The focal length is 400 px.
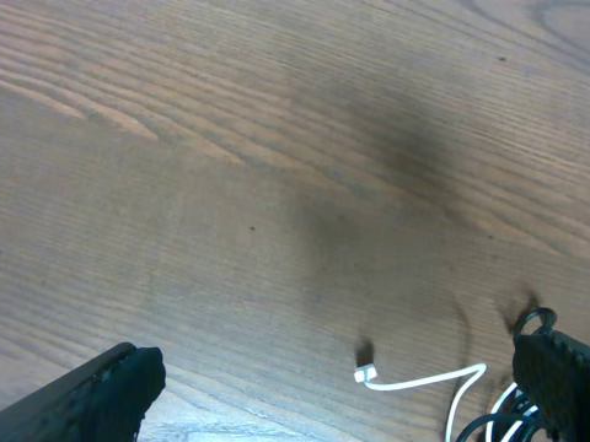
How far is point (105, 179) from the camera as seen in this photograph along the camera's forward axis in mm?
326

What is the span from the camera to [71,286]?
30.4 centimetres

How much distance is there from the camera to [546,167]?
33.0cm

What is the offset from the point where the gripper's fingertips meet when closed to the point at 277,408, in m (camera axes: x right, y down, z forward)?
(-0.021, 0.097, 0.185)

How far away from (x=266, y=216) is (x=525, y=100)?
262 mm

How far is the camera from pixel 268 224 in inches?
12.45

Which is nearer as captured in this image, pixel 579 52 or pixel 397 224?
pixel 397 224

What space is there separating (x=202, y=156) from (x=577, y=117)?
340 millimetres

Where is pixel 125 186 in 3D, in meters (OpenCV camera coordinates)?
(-0.130, -0.027, 0.325)

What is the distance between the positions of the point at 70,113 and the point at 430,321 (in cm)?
33.1

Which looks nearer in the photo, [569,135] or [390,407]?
[390,407]

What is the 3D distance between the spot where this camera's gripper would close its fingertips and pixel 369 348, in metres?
0.21

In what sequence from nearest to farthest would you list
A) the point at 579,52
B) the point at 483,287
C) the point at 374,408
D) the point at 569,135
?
1. the point at 374,408
2. the point at 483,287
3. the point at 569,135
4. the point at 579,52

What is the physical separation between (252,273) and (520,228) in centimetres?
22.2

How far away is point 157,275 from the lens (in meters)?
0.31

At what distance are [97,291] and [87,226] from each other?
0.05m

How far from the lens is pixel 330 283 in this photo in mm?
304

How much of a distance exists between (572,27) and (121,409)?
0.49 m

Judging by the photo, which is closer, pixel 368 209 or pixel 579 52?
pixel 368 209

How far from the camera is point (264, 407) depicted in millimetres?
280

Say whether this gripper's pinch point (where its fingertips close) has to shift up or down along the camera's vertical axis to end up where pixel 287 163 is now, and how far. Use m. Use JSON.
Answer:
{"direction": "up", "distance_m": 0.081}

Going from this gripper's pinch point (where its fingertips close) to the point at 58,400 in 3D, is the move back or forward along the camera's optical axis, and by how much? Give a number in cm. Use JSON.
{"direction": "back", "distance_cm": 2.4}

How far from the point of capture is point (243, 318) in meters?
0.30

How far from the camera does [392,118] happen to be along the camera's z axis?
34.2 centimetres

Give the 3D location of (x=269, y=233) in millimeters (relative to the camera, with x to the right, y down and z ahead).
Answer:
(-19, 10, 314)

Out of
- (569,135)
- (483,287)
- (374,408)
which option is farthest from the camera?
(569,135)

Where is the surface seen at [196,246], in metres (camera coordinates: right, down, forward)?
(-0.074, 0.019, 0.312)
